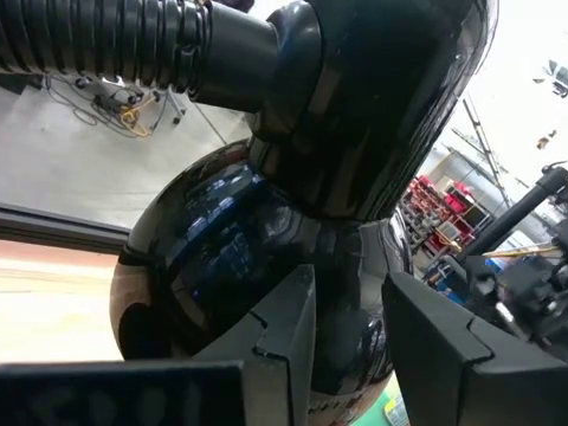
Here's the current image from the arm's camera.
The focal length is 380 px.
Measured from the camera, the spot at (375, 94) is 10 centimetres away.
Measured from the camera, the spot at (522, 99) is 226 centimetres away.
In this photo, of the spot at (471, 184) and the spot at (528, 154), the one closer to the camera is the spot at (528, 154).
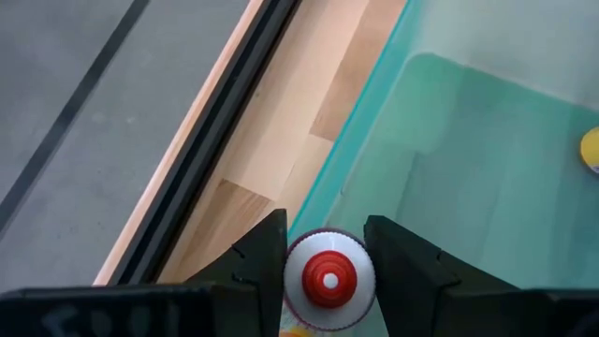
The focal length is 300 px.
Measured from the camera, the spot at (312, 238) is 9 centimetres away.
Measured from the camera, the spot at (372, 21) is 23 centimetres away.
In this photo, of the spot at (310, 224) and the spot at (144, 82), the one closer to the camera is the spot at (310, 224).
